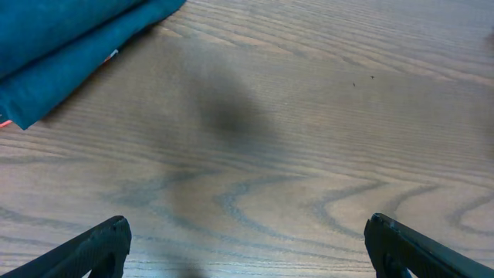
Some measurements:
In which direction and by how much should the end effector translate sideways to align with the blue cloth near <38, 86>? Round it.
About 0.19 m to the left.

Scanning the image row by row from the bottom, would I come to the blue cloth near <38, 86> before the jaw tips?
No.

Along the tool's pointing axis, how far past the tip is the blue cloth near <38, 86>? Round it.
Around 0.15 m forward.

